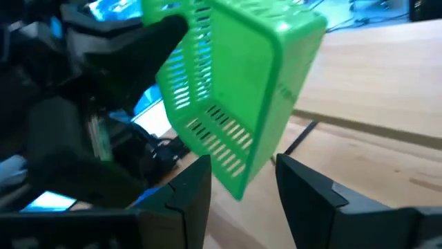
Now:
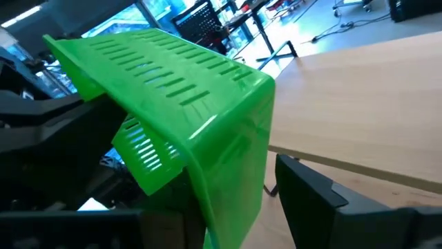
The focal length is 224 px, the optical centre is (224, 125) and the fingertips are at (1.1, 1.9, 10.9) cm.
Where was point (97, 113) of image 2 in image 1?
[159, 36]
